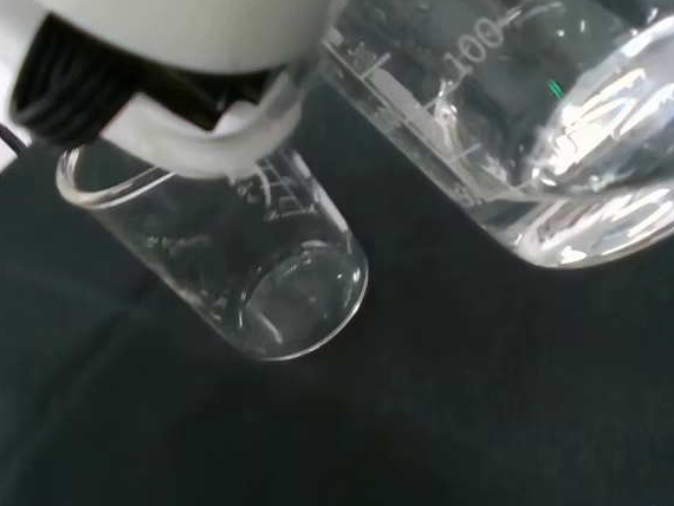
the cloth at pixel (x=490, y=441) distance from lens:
210 mm
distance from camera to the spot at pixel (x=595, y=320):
220 mm
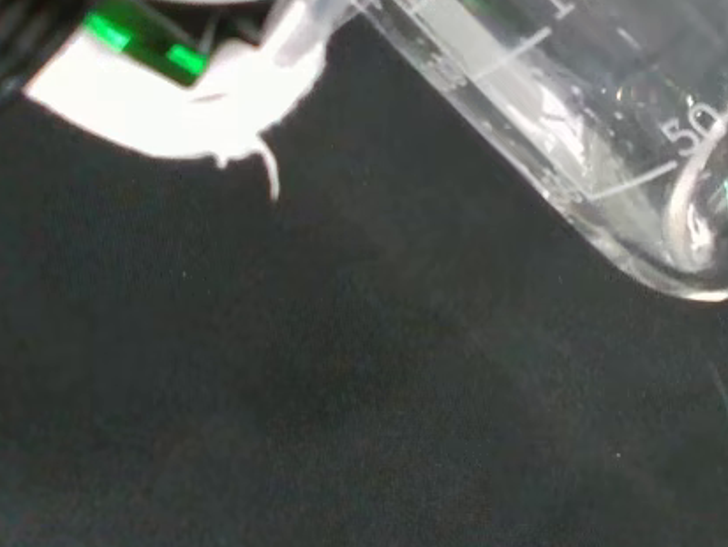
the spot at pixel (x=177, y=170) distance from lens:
244 mm
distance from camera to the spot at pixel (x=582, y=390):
250 mm
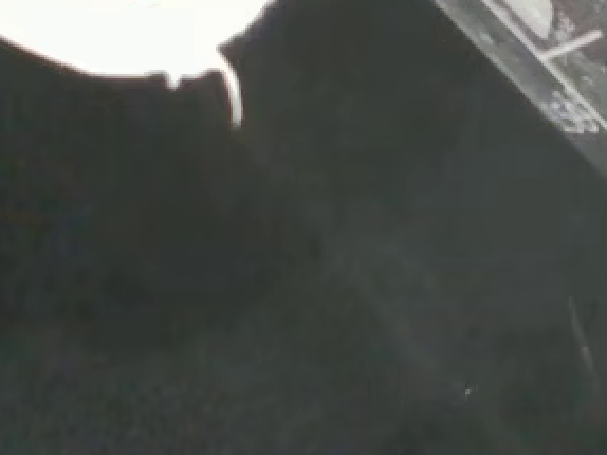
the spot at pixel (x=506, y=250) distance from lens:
285 mm
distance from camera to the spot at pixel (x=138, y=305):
262 mm
